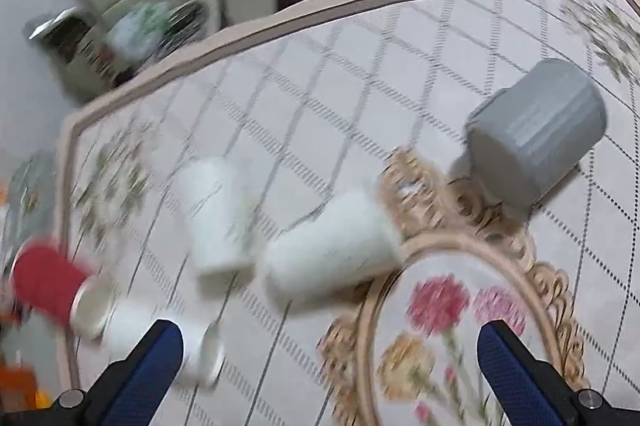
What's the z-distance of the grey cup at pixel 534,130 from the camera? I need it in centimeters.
22.0
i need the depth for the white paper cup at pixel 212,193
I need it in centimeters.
27.8
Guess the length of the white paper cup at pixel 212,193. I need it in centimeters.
9.3
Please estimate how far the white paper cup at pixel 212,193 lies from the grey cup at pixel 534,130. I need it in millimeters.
250
